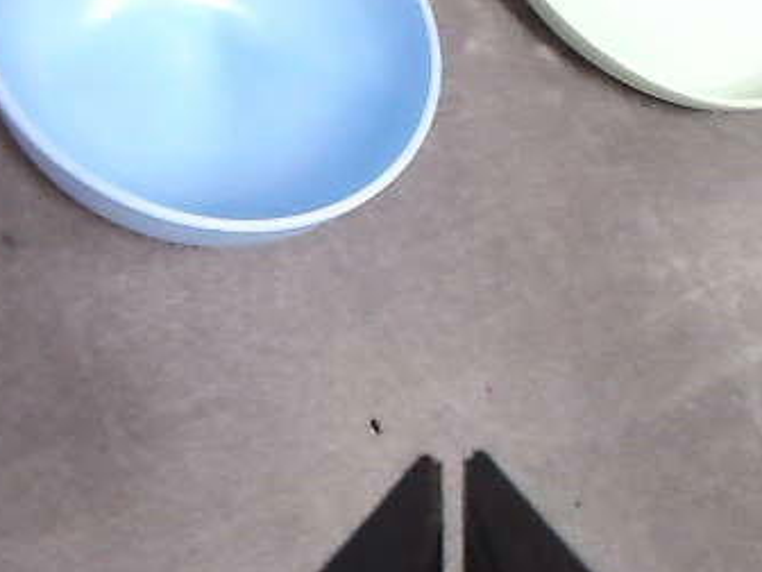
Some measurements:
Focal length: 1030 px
Tell me how much farther the gripper must advance to line up with the blue bowl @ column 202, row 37. Tell me briefly.
Still 245 mm.
Before approaching the blue bowl, how far must I move horizontally and vertically to be lined up? Answer in a sentence.
That's 86 mm to the left and 12 mm up.
